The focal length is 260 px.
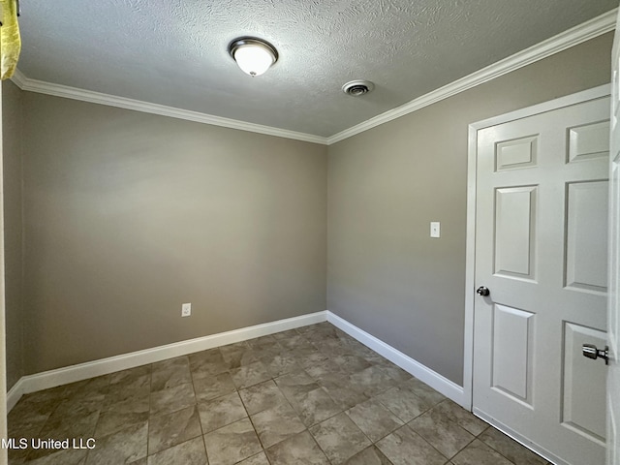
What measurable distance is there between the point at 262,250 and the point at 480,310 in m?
2.08

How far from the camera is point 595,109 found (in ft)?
4.46

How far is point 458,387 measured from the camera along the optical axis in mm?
1962

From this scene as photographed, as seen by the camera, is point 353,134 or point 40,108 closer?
point 40,108

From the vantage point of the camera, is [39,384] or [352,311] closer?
[39,384]

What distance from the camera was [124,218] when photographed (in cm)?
230

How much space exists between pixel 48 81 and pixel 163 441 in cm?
265

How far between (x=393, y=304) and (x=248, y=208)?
5.81 ft

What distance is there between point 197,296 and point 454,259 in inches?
92.3

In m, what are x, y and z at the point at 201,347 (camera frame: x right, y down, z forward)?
(-1.08, 1.15, 2.65)

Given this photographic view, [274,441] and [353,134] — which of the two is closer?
[274,441]

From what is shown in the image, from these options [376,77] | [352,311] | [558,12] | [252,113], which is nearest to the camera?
[558,12]

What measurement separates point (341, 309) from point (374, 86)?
7.70ft

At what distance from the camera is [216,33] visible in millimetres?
1467

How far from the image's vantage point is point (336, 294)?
10.6 ft

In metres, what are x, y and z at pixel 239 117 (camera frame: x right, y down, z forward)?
(-0.70, -1.15, 2.64)

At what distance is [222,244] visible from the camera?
274cm

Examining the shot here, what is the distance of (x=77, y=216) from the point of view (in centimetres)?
214

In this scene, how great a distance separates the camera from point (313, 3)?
128 cm

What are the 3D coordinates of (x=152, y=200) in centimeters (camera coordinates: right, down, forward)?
(-143, -29, 240)

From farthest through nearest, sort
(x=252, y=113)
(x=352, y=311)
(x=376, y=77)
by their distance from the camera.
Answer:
(x=352, y=311), (x=252, y=113), (x=376, y=77)

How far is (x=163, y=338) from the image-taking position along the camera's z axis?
2.50 metres

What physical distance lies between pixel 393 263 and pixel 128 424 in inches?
91.7
